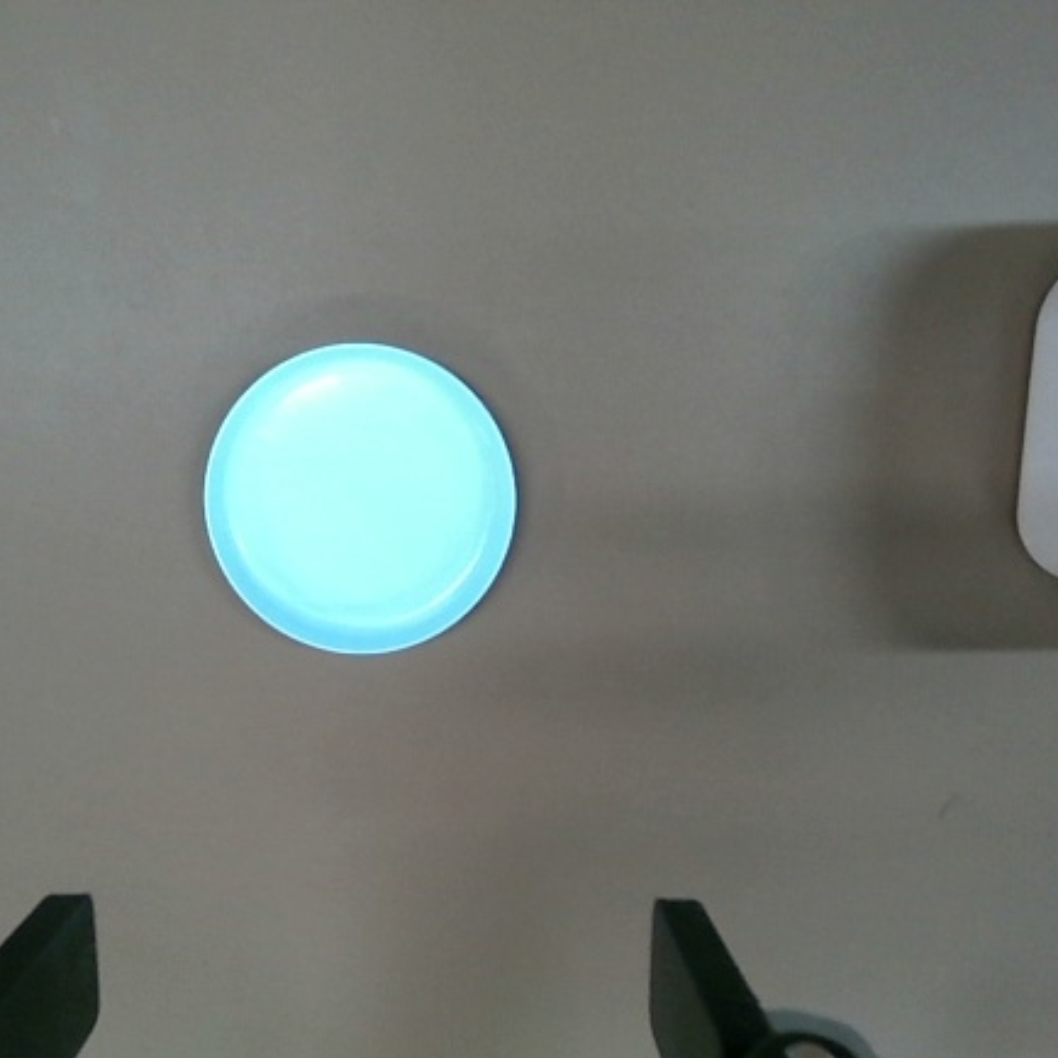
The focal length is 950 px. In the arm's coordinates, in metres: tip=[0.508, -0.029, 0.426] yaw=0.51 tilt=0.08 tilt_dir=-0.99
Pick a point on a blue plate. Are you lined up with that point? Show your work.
Blue plate: at (362, 481)
Spot straight below the gripper: (411, 579)
Error right in the image ≈ -0.029 m
Error up in the image ≈ 0.061 m
Image right, in the arm's axes = (cos(yaw), sin(yaw)) = (cos(0.51), sin(0.51)) = (0.873, 0.488)
Image up, in the arm's axes = (-sin(yaw), cos(yaw)) = (-0.488, 0.873)
Move = error right × image right + error up × image up = -0.029 × (0.873, 0.488) + 0.061 × (-0.488, 0.873) = (-0.055, 0.039) m
Target = tip + move = (0.508, -0.029) + (-0.055, 0.039) = (0.453, 0.010) m
Length of the move = √((-0.055)² + 0.039²) = 0.067 m
Lined up (within 0.02 m)? 0.067 ≥ 0.02, so no
